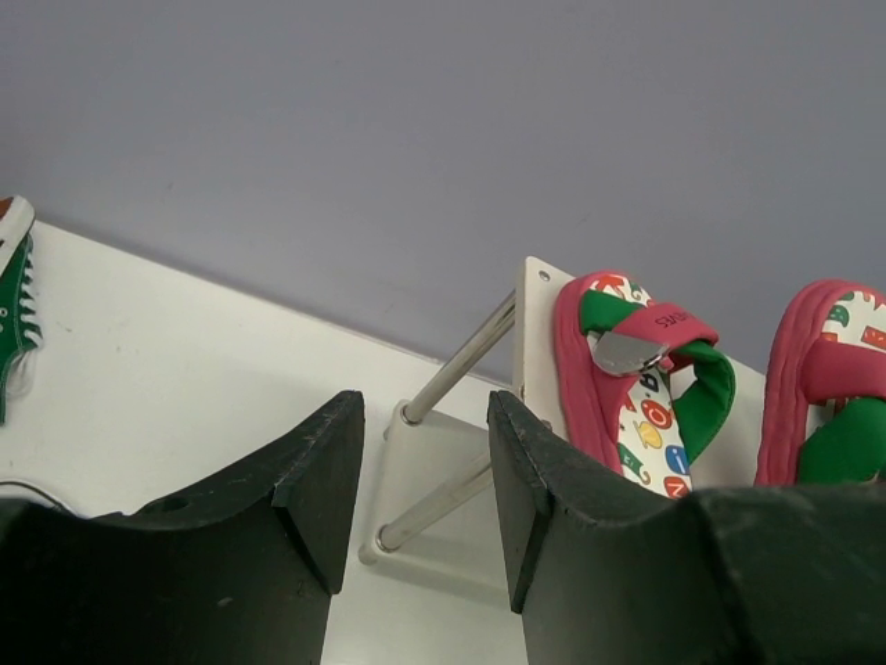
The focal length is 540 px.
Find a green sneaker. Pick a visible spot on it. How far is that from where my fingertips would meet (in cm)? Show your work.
Where the fingertips would meet: pixel (425, 399), depth ≈ 14.9 cm
Green sneaker: pixel (20, 326), depth ≈ 55.2 cm
Ahead = object depth - fingertip depth = 55.2 - 14.9 = 40.3 cm
Right of the fingertips ≈ -43.4 cm
Down from the fingertips ≈ -3.1 cm
Distance = sqrt(ahead^2 + right^2 + down^2) = sqrt(40.3^2 + (-43.4)^2 + (-3.1)^2) = 59.3 cm
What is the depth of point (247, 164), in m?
0.593
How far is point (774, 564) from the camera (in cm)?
3.8
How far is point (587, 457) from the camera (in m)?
0.094
